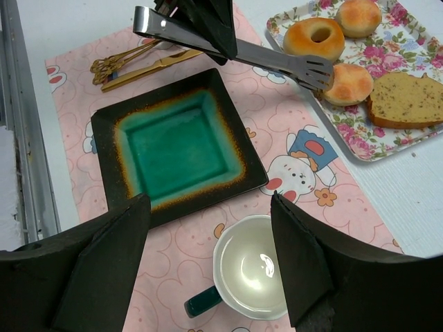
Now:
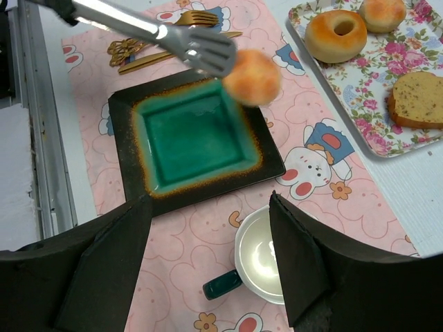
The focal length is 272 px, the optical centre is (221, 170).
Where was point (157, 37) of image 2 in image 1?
moved
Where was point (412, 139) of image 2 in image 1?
[394, 141]
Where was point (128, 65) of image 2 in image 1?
[111, 82]
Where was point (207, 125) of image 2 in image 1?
[190, 138]
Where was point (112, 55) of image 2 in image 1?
[95, 73]
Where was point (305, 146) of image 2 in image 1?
[288, 154]
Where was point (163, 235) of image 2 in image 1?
[149, 252]
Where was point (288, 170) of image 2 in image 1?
[271, 179]
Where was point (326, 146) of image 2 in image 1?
[309, 153]
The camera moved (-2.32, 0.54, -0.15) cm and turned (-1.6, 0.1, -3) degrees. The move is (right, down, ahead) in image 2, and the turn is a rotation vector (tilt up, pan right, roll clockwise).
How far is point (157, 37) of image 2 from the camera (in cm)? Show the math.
In image 1: it moved, so can't triangulate
Depth by eye: about 28.6 cm
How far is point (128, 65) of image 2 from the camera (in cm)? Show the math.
In image 1: (111, 82)
Lens distortion: small
With the camera's turn undone = (111, 82) rotated by (1.6, -0.1, 3) degrees = (114, 68)
Shift in x = 114 - 128 = -14 px
Pixels from centre = 114 - 221 = -107 px
Depth = (focal length * move right - pixels from centre * move ahead) / shift = (272 * (-2.32) - (-107) * (-0.15)) / (-14) = (-631.04 - 16.05) / (-14) = -647.09 / (-14) = 46.2 cm
